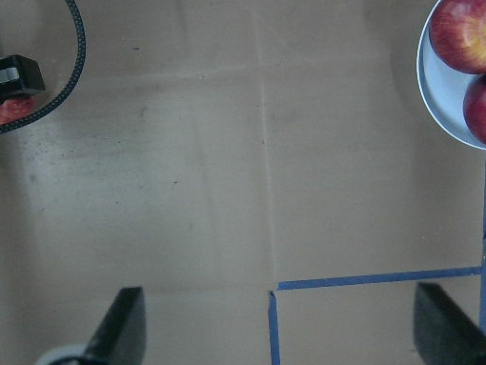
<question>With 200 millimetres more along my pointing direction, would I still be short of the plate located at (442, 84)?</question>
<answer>Yep</answer>
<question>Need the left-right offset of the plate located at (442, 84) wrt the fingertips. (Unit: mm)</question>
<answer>Right 183 millimetres</answer>
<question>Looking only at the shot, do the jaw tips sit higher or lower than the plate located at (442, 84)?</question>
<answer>Lower</answer>
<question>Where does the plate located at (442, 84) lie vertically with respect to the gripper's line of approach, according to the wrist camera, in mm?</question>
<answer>Up 78 millimetres</answer>
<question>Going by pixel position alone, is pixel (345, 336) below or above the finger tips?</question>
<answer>Below</answer>
